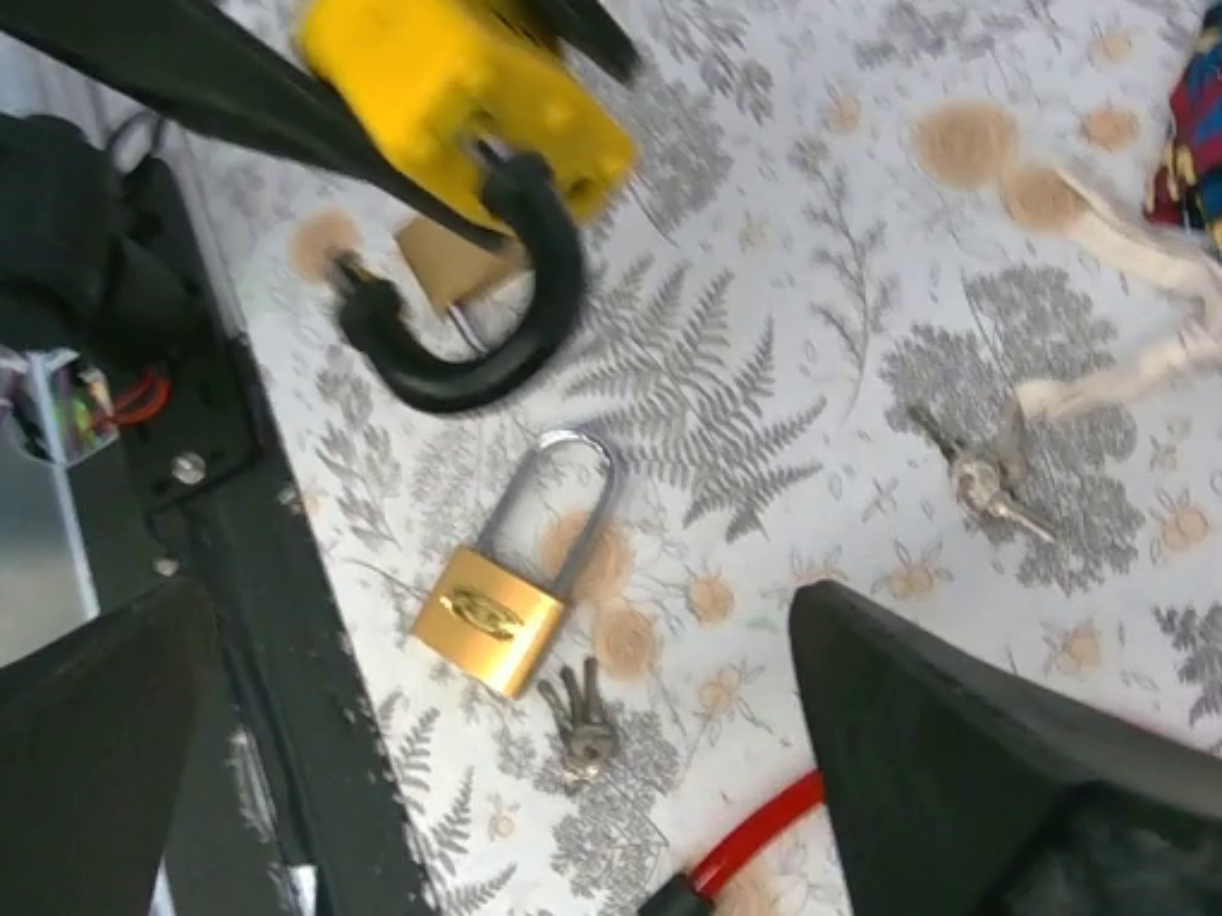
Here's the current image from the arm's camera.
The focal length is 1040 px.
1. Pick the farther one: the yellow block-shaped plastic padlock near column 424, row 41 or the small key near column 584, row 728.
Between the yellow block-shaped plastic padlock near column 424, row 41 and the small key near column 584, row 728, the object deeper in the scene is the small key.
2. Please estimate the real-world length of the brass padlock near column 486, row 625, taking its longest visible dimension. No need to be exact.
The real-world length of the brass padlock near column 486, row 625 comes to approximately 5 inches.
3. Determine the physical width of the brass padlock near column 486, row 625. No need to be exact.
Measured across, the brass padlock near column 486, row 625 comes to 2 inches.
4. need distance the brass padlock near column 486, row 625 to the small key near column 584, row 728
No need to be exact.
The real-world distance between the brass padlock near column 486, row 625 and the small key near column 584, row 728 is approximately 2 inches.
